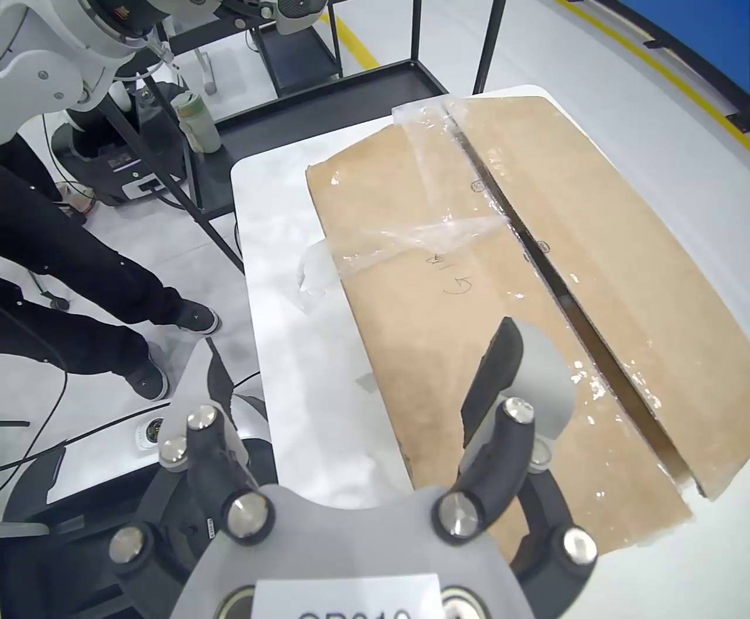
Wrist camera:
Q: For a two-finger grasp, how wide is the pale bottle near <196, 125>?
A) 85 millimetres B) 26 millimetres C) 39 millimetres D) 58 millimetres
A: A) 85 millimetres
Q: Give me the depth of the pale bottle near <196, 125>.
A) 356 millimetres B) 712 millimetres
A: B) 712 millimetres
